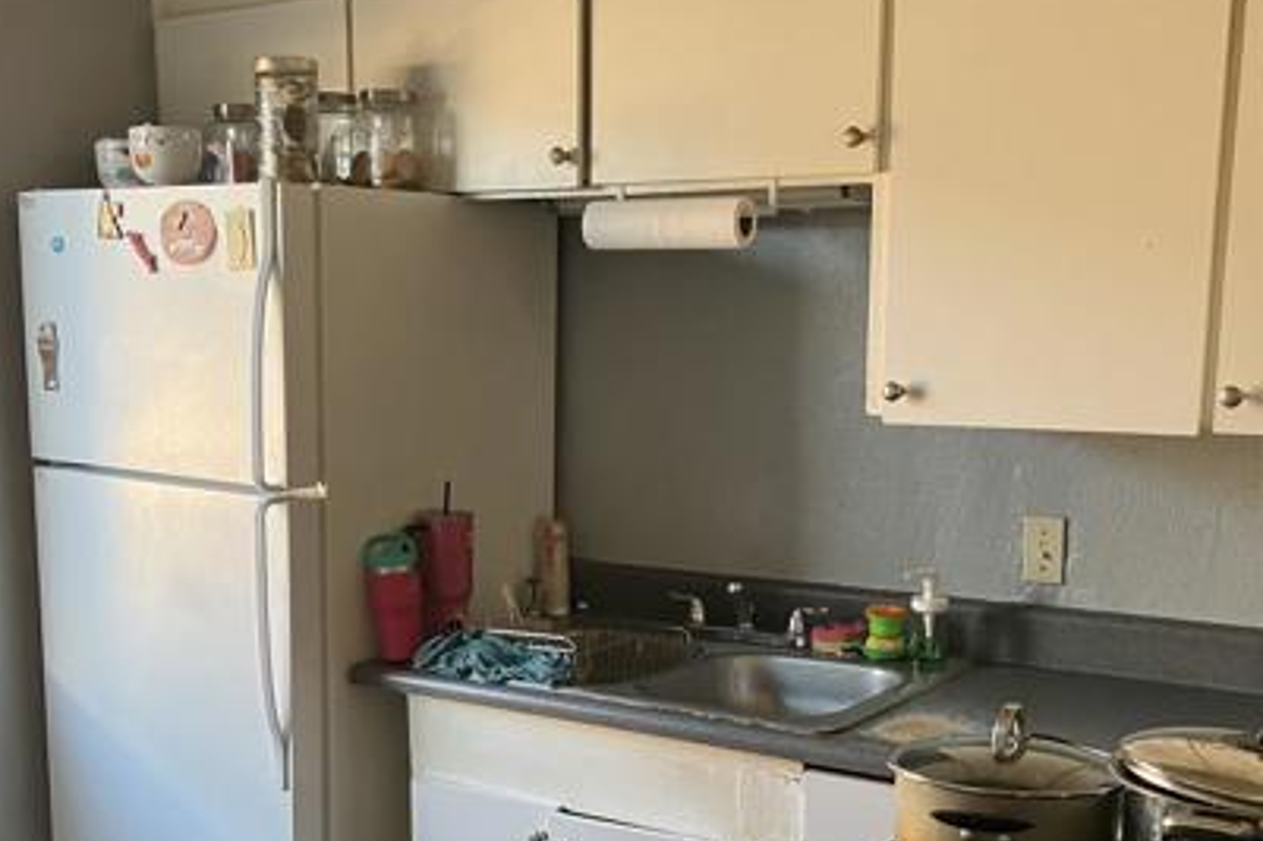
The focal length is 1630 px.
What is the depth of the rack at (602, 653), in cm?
281.3
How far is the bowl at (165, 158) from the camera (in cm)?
296.1
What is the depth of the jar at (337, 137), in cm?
286.7
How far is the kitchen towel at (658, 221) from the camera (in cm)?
274.4
